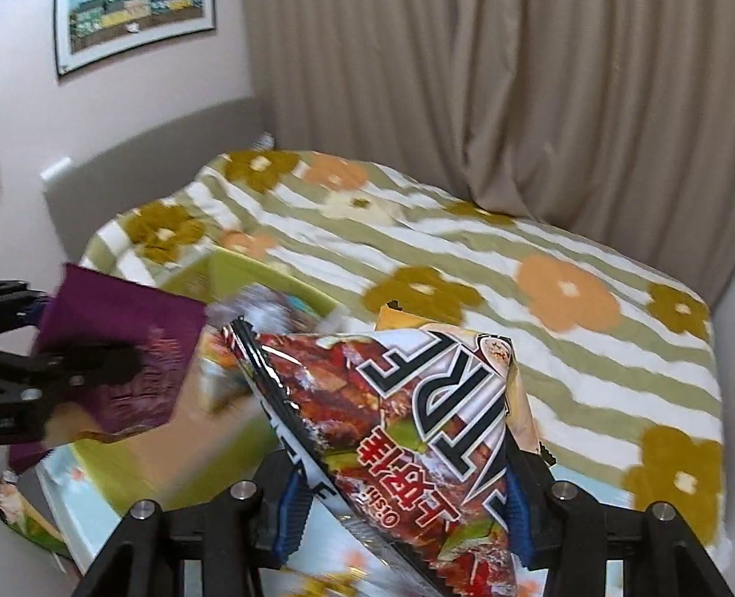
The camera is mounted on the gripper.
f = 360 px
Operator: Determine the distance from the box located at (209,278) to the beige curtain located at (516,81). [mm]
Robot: 985mm or so.
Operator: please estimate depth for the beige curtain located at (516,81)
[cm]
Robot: Its depth is about 85.6cm.
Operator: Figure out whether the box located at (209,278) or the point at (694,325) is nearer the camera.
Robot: I'd say the box located at (209,278).
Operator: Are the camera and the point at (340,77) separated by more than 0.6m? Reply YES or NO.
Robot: YES
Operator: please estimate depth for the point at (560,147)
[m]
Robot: The camera is 0.973m from the point at (560,147).
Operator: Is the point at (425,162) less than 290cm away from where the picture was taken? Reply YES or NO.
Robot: YES
